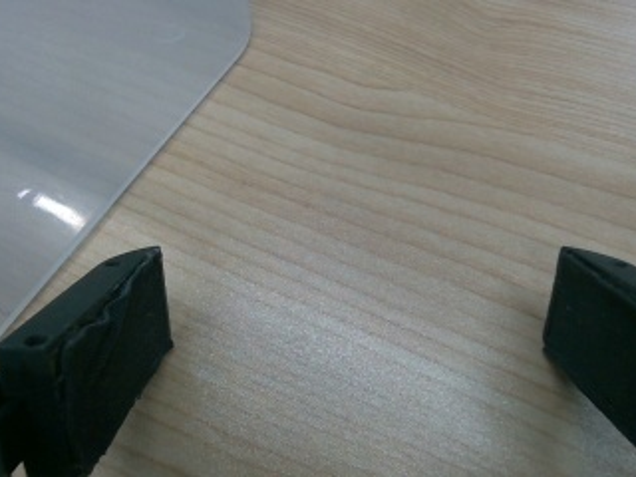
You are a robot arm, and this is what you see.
Q1. Depth reading at the spot at pixel (535, 390) in m?
A1. about 0.096m

Q2. Which one is more in the foreground, the spot at pixel (96, 146) or the spot at pixel (442, 299)?
A2. the spot at pixel (442, 299)

Q3. Order the spot at pixel (48, 58) and the spot at pixel (64, 179) by distance to the camera: which is closest?
A3. the spot at pixel (64, 179)

Q4. How far from the camera would you say the spot at pixel (591, 253) is in m?
A4. about 0.080m

Q5. From the camera, how far is the spot at pixel (146, 74) in m?
A5. about 0.140m

Q6. Judging from the image, how far is the spot at pixel (442, 299) from the spot at pixel (535, 390) in m?
A6. about 0.028m

Q7. Checking: how far is the spot at pixel (591, 253) from the spot at pixel (48, 58) in m?
A7. about 0.166m

